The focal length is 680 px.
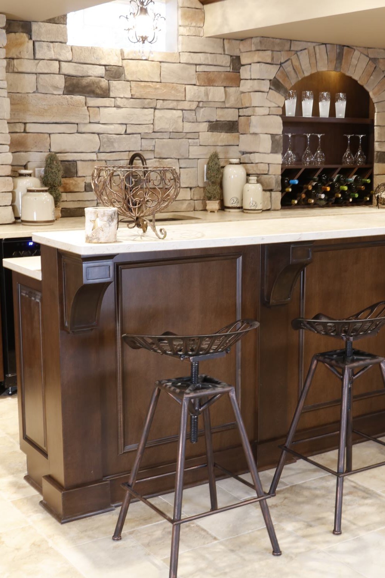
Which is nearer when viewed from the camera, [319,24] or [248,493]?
[248,493]

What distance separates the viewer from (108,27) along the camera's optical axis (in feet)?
17.7

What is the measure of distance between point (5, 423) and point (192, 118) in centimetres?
304

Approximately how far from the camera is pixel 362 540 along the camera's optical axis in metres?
2.59

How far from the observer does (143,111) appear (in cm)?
544

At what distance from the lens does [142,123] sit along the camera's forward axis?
5453 millimetres

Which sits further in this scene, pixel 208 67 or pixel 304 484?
pixel 208 67

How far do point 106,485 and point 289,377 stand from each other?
1017 millimetres

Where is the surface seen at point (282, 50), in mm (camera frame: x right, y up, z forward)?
(760, 2004, 5711)

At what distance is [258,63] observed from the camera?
566cm

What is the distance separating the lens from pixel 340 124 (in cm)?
649

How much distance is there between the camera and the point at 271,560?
246 centimetres

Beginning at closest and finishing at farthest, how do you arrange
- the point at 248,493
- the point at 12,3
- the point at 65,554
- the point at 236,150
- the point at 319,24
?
the point at 65,554
the point at 248,493
the point at 12,3
the point at 319,24
the point at 236,150

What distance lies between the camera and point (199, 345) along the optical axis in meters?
2.33

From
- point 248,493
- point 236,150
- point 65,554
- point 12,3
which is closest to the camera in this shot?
point 65,554

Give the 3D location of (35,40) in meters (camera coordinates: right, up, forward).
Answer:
(-1.13, 1.78, 4.87)

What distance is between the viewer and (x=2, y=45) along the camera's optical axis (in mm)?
4387

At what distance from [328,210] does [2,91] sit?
291 cm

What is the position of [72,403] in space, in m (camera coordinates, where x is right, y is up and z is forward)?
(-0.48, -0.46, 2.71)

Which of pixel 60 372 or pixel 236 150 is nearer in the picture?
pixel 60 372

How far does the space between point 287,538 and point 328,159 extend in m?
4.59

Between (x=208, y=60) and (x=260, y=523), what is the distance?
411 centimetres

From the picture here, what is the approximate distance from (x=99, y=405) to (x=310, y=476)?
1.09m
